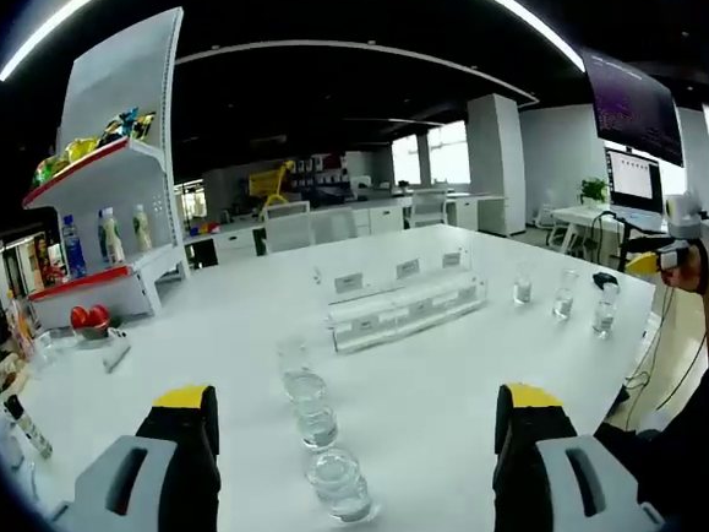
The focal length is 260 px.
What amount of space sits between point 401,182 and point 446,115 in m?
1.834

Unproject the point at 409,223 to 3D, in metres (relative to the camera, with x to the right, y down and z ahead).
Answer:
(0.638, -0.489, 2.933)

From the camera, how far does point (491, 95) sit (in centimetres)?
329.1

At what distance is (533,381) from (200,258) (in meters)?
3.467

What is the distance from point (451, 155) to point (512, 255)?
16.385 feet

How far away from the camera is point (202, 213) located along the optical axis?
14.750 feet

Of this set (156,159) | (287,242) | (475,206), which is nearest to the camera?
(156,159)

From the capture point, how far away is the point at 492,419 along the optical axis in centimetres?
24.0

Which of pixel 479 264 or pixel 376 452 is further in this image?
pixel 479 264

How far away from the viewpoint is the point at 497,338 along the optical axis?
393 millimetres

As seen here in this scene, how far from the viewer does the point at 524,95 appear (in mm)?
3078

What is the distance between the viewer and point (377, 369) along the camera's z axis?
0.372 m

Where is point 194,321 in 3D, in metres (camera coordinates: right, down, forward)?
(-0.410, 0.143, 0.561)

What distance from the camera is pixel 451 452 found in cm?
21.2

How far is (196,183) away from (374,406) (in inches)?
215.72

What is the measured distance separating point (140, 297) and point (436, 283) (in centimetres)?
79.8

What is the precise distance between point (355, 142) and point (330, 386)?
575.6 cm

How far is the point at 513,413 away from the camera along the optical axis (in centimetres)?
7.5

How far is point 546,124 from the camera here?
3469 mm

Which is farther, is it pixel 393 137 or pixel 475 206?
pixel 393 137

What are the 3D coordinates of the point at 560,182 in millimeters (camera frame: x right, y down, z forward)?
(3948, -1600, 3614)

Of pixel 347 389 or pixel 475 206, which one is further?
pixel 475 206

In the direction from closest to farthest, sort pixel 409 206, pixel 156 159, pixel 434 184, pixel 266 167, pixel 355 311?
pixel 355 311 < pixel 156 159 < pixel 409 206 < pixel 266 167 < pixel 434 184
